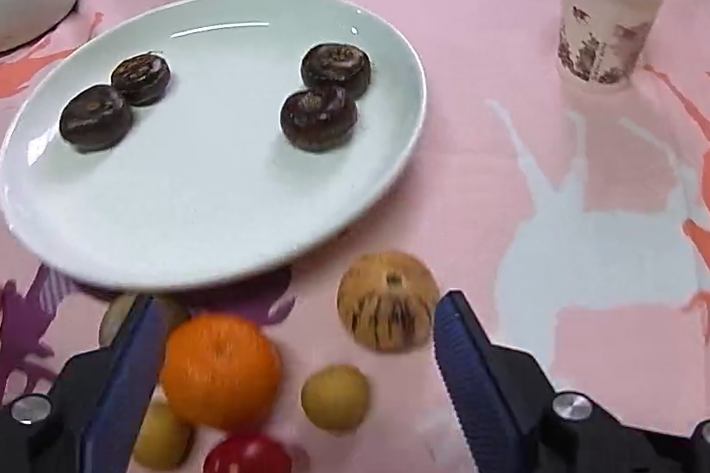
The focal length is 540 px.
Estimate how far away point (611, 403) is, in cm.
17.7
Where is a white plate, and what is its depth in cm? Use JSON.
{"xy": [205, 197], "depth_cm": 28.6}
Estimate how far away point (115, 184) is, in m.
0.300
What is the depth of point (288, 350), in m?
0.222
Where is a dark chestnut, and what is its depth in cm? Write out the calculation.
Location: (317, 119)
Opposite edges: (280, 118), (356, 118)
Size in pixels = 356 - 280 = 76 px
True size ≈ 4.2 cm
Depth = focal length × true size / size in pixels = 540 × 4.2 / 76 = 29.8 cm
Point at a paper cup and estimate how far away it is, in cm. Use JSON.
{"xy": [594, 20], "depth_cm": 26.8}
